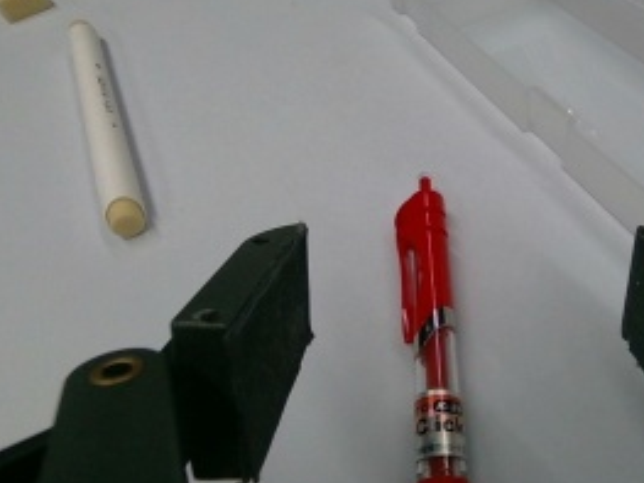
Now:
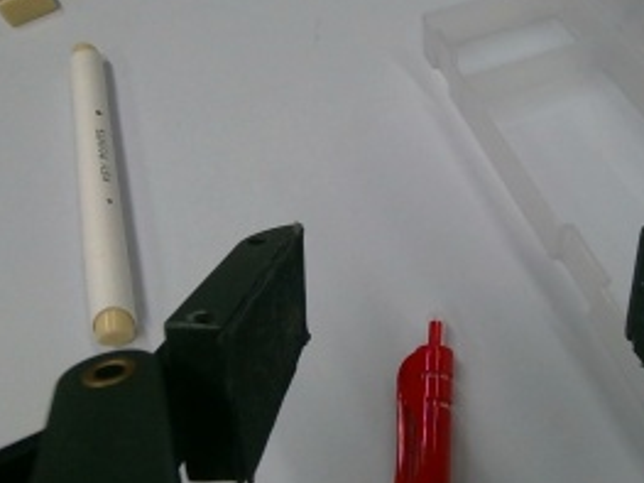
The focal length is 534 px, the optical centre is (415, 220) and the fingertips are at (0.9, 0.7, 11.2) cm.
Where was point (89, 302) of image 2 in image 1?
[100, 199]
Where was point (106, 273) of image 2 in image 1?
[114, 174]
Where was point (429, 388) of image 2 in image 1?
[426, 221]
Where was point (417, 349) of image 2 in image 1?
[412, 196]
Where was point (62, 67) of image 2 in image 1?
[59, 48]
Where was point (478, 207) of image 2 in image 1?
[453, 104]
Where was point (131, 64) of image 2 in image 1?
[123, 40]
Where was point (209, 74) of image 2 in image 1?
[197, 39]
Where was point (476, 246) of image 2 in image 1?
[455, 130]
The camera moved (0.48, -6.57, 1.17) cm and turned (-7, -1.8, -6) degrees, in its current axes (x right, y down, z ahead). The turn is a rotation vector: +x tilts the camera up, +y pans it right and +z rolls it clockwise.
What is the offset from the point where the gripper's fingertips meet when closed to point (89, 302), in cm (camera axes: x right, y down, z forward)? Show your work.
Same point in image 1: (100, 199)
Lens distortion: small
Without the rotation = (100, 199) rotated by (7, 1.8, 6) degrees = (125, 102)
Parallax in y = 102 - 302 = -200 px
Pixels from centre = 102 - 220 = -118 px
Depth = (focal length × move down - pixels from centre × move ahead) / parallax = (534 × (-6.57) - (-118) × 1.17) / (-200) = (-3508.38 - (-138.06)) / (-200) = -3370.32 / (-200) = 16.9 cm
Right of the camera = (x - centre x) × depth / focal length = (89 - 415) × 16.9 / 534 = -10.3 cm
Down from the camera = (y - centre y) × depth / focal length = (302 - 220) × 16.9 / 534 = 2.6 cm
From the fingertips = (right, down, depth) - fingertips = (-10.3, 2.6, 16.9) - (0.9, 0.7, 11.2) = (-11.2, 1.9, 5.7) cm
Between the fingers? no
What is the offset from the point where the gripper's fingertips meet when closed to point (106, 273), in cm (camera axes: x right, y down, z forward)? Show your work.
Same point in image 1: (114, 174)
Lens distortion: small
Without the rotation = (114, 174) rotated by (7, 1.8, 6) degrees = (139, 78)
Parallax in y = 78 - 273 = -195 px
Pixels from centre = 78 - 220 = -142 px
Depth = (focal length × move down - pixels from centre × move ahead) / parallax = (534 × (-6.57) - (-142) × 1.17) / (-195) = (-3508.38 - (-166.14)) / (-195) = -3342.24 / (-195) = 17.1 cm
Right of the camera = (x - centre x) × depth / focal length = (106 - 415) × 17.1 / 534 = -9.9 cm
Down from the camera = (y - centre y) × depth / focal length = (273 - 220) × 17.1 / 534 = 1.7 cm
From the fingertips = (right, down, depth) - fingertips = (-9.9, 1.7, 17.1) - (0.9, 0.7, 11.2) = (-10.8, 1.0, 5.9) cm
Between the fingers? no
